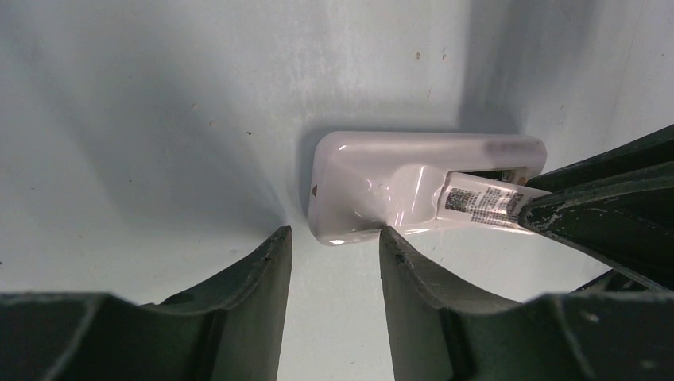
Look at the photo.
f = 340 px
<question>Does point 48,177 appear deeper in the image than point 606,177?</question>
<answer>No.</answer>
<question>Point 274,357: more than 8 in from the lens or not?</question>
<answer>No.</answer>
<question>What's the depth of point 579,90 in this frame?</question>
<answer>From the viewpoint of this photo, point 579,90 is 7.9 in away.</answer>
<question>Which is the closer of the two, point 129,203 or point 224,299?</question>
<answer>Checking point 129,203 against point 224,299, the one with less depth is point 224,299.</answer>
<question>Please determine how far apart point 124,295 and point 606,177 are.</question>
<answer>Point 124,295 and point 606,177 sit about 8.2 in from each other.</answer>
